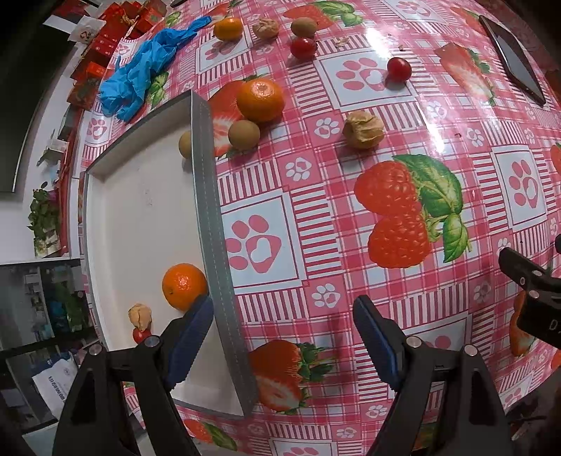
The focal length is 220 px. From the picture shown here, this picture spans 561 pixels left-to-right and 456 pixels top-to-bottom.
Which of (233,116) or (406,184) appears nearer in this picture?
(406,184)

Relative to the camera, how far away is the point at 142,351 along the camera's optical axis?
6.3 cm

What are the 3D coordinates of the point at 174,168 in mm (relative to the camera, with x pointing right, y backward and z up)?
(-108, -187, 71)

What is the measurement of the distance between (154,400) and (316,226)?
14.0 centimetres

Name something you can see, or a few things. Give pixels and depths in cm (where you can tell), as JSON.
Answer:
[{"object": "husked groundcherry", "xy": [139, 317], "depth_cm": 17.7}, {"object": "crumpled blue glove", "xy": [140, 70]}, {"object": "brown longan", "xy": [185, 143], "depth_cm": 15.7}, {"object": "cherry tomato", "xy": [140, 336]}, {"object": "shallow white tray", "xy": [140, 218], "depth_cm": 20.2}]

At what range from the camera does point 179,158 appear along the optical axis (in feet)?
0.609

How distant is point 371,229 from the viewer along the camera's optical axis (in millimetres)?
142

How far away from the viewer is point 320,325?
0.502 ft

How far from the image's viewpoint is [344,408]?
147 millimetres

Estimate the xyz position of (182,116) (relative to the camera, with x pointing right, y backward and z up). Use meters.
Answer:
(-0.102, -0.177, 0.126)

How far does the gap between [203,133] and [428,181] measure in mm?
183

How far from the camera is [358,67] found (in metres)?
0.139

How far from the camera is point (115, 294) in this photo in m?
0.223

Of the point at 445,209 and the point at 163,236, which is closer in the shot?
the point at 445,209

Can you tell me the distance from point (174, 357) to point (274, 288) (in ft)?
0.343

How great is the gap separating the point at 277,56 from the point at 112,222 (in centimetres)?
28.1

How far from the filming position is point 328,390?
0.152 meters

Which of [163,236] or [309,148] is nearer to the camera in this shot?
[309,148]
